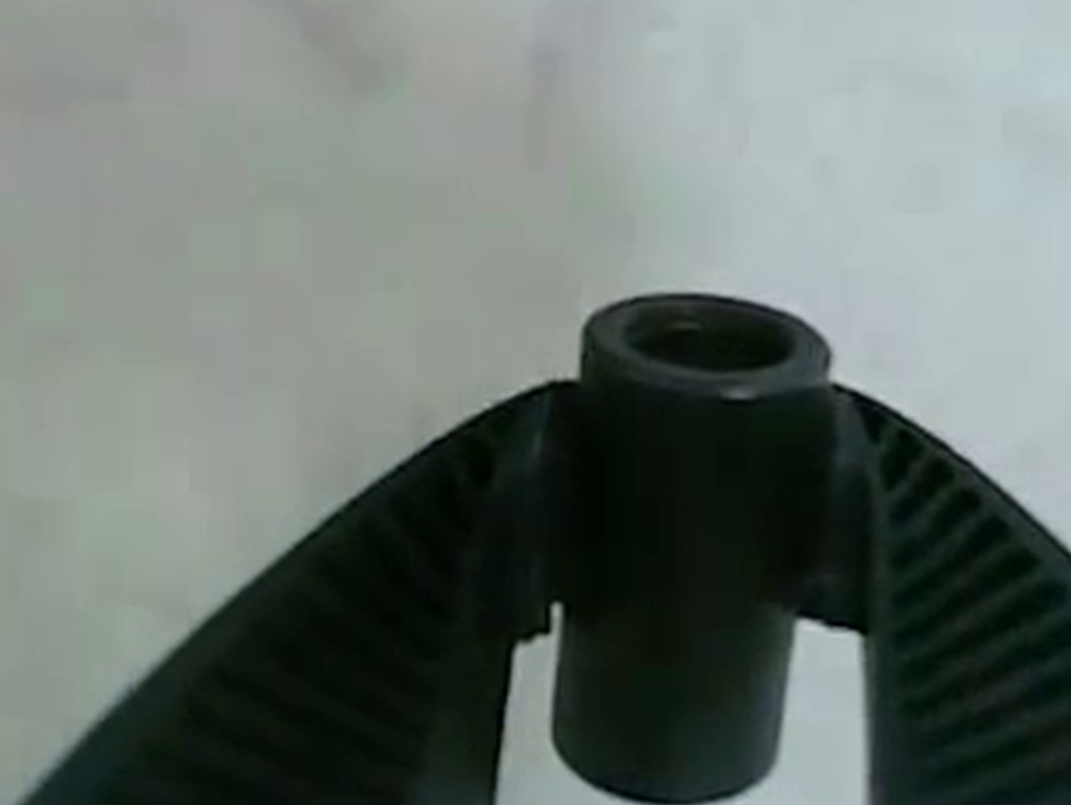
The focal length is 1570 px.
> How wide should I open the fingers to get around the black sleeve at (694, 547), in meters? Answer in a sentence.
The width across the black sleeve at (694, 547) works out to 0.020 m.
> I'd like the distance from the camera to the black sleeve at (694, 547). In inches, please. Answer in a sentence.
The camera is separated from the black sleeve at (694, 547) by 4.6 in.
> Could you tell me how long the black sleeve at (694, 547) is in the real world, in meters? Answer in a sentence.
A ruler laid along the black sleeve at (694, 547) would read about 0.039 m.
